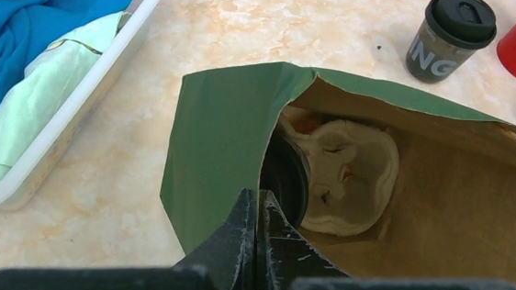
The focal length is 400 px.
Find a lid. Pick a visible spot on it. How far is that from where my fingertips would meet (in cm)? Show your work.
Where the fingertips would meet: at (257, 201), depth ≈ 14.9 cm
Lid: at (460, 16), depth ≈ 47.1 cm
Forward = object depth - fingertip depth = 47.1 - 14.9 = 32.2 cm
Right of the fingertips ≈ 24.3 cm
Down from the fingertips ≈ -17.9 cm
Straight-line distance = √(forward² + right² + down²) = √(32.2² + 24.3² + (-17.9)²) = 44.1 cm
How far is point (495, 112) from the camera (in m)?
0.549
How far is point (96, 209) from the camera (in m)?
0.395
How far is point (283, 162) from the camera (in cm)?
24.0
